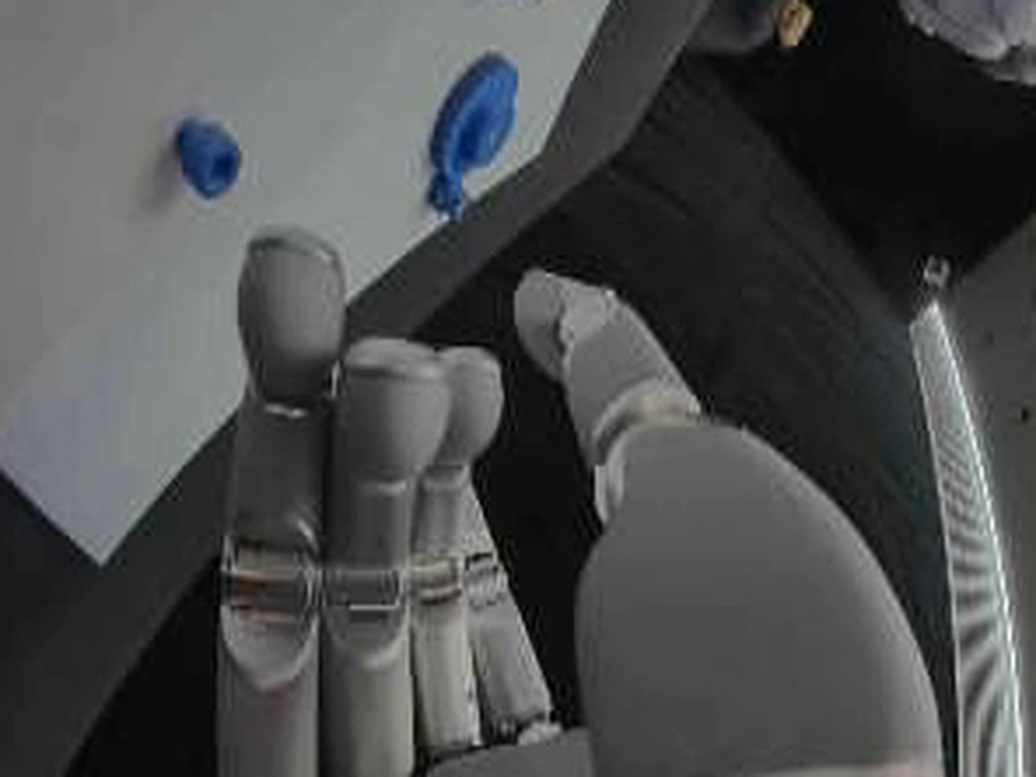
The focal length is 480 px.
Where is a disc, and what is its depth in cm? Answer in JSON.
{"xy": [474, 127], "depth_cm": 21.6}
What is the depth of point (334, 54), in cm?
12.0
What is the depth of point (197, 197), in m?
0.104
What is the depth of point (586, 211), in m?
1.081
